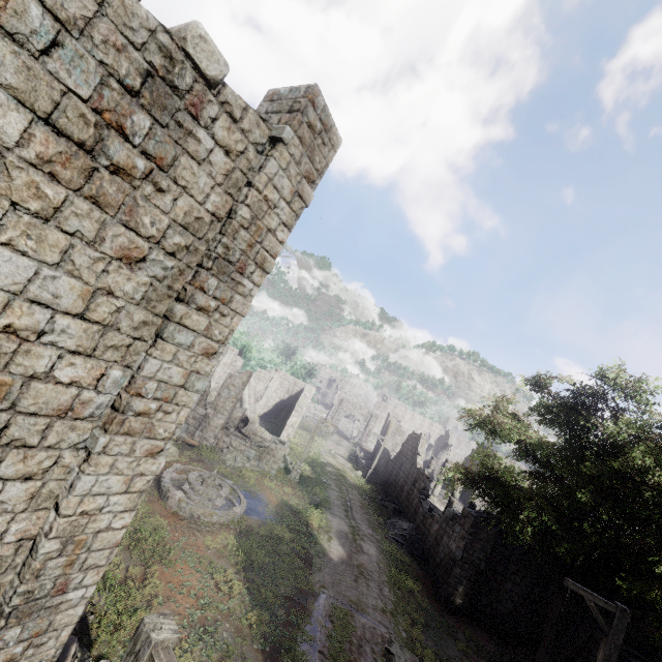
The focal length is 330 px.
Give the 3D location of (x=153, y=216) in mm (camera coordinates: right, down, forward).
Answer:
(-2621, -1689, 4891)

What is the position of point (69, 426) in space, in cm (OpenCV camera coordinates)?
(-389, 142, 493)

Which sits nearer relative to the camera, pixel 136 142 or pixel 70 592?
pixel 136 142

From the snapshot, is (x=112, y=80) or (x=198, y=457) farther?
(x=198, y=457)

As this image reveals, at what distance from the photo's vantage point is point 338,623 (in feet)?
38.3

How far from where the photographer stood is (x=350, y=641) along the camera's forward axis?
11094 mm

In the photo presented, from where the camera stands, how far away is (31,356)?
4.29 meters

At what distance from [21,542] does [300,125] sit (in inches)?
316

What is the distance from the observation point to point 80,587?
18.2 feet

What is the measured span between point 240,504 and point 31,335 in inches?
554

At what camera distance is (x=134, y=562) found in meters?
10.2

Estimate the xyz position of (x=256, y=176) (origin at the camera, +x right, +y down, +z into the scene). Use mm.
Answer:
(-1321, -2725, 5832)

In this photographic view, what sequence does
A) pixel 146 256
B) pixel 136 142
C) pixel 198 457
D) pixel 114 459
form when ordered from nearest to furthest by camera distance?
pixel 136 142, pixel 146 256, pixel 114 459, pixel 198 457

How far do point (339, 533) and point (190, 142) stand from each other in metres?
19.7

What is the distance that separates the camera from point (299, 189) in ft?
21.5

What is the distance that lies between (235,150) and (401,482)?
31.6 m

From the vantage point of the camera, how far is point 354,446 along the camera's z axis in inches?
1975

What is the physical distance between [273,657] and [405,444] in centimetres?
2754

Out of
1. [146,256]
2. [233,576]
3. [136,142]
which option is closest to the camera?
[136,142]

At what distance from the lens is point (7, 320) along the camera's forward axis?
399 cm

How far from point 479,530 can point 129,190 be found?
807 inches

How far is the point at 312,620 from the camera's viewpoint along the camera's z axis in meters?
11.2

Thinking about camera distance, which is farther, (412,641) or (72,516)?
(412,641)
